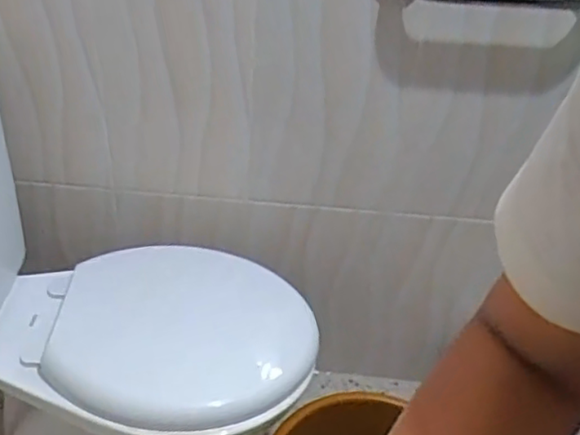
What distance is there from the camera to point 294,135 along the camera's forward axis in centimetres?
119.5

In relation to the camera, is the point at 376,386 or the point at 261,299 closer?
the point at 261,299

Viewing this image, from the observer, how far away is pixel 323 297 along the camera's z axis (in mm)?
1382

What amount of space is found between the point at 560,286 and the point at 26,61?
1.452m

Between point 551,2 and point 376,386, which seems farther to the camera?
point 376,386

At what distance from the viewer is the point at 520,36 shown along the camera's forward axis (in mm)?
924

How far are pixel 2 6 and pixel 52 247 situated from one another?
518mm

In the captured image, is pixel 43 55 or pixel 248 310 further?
pixel 43 55

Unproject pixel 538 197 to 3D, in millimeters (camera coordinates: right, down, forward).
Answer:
(130, -11, 342)

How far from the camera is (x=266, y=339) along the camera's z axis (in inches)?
41.49

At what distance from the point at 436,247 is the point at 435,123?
0.356 metres

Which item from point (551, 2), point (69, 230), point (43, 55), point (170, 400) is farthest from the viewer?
point (43, 55)

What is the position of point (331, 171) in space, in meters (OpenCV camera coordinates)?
(0.075, -0.083, 1.147)

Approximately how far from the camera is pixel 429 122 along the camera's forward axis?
3.431 feet

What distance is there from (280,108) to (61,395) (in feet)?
2.038

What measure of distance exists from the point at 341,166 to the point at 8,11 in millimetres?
776

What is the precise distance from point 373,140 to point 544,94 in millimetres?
271

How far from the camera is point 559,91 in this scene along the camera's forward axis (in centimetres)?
99.9

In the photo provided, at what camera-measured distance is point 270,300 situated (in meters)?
1.110

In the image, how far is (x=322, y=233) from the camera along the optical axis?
125.7cm

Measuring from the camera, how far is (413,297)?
140.3 cm

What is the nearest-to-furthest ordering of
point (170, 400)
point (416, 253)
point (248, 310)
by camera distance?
1. point (170, 400)
2. point (248, 310)
3. point (416, 253)

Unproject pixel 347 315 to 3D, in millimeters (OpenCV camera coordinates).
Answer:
(126, 218, 1424)
